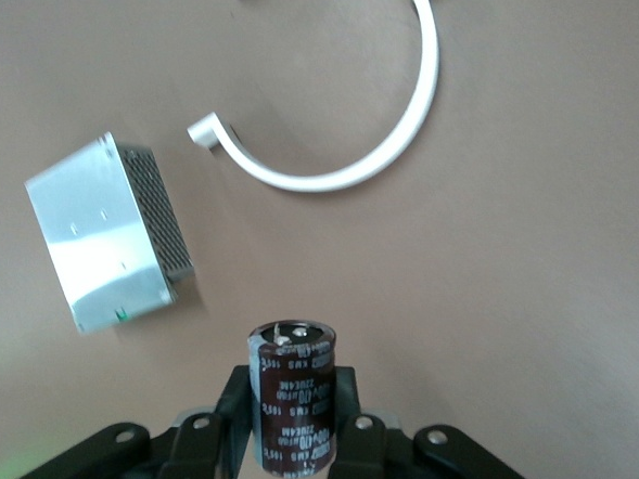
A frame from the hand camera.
> The dark brown capacitor is how far from the camera? Measure in inches. If it isn't there, say can't see it.
5.3 inches
